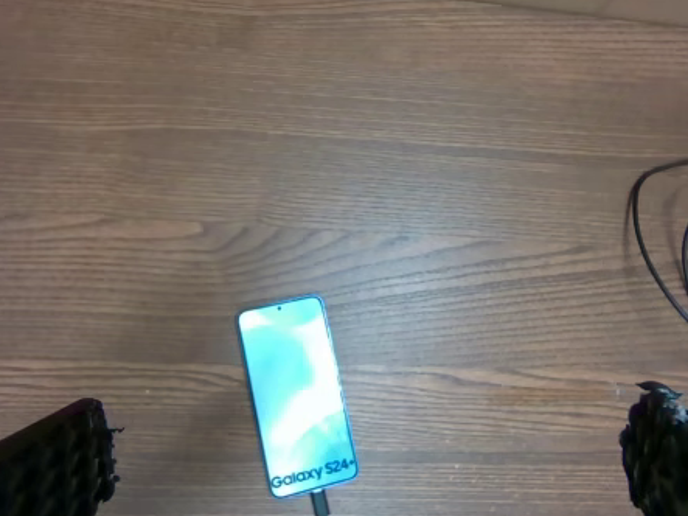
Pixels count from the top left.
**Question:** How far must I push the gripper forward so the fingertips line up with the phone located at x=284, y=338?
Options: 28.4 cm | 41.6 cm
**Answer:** 28.4 cm

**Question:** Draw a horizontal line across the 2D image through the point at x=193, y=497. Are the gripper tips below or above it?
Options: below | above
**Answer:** above

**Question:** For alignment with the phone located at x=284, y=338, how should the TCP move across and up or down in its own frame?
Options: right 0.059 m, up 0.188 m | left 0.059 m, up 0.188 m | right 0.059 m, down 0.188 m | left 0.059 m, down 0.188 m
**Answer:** left 0.059 m, down 0.188 m

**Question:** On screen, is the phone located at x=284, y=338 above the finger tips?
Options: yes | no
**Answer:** yes

